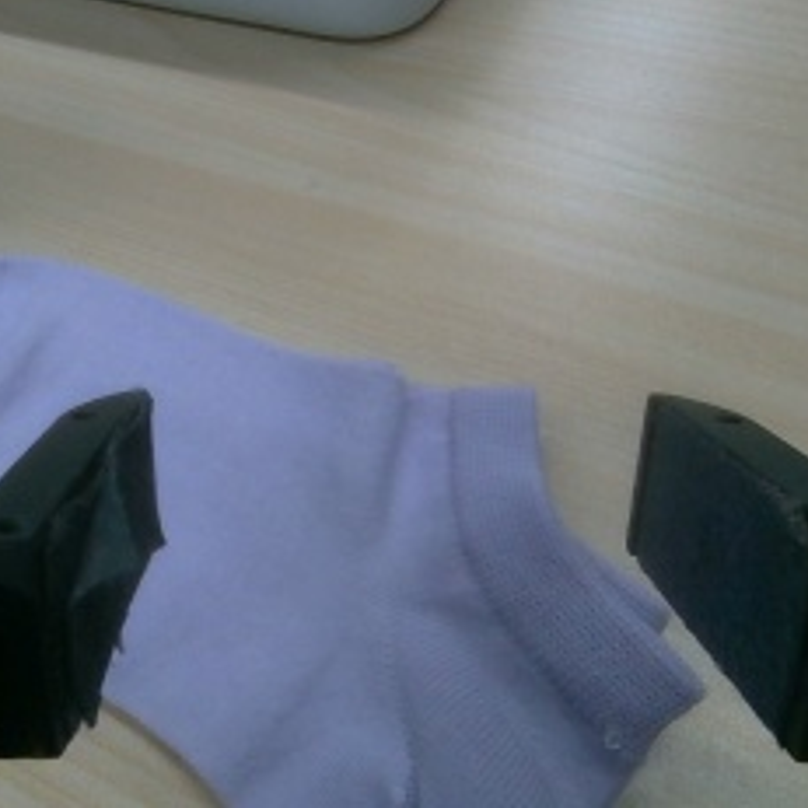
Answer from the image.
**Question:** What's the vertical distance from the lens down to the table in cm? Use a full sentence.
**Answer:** The camera is 14.4 cm above the table.

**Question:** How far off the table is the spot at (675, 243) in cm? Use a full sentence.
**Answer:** Relative to the table, the height of the spot at (675, 243) is 0.0 cm.

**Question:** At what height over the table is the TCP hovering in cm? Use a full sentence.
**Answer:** To bring its tips level with the table, the hand must descend 4.9 cm.

